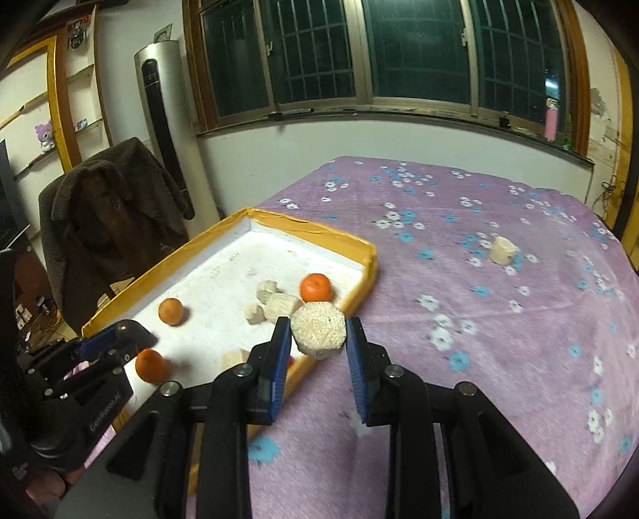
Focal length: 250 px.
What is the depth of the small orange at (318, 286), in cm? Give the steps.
Real size ~ 3.1 cm
Endpoints: (300, 288), (331, 286)
Size in pixels = sqrt((331 - 300)**2 + (288 - 286)**2) = 31 px
Depth = focal length * real size / size in pixels = 250 * 3.1 / 31 = 25.0 cm
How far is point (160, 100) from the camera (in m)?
1.107
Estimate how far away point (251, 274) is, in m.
0.296
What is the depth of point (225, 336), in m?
0.228
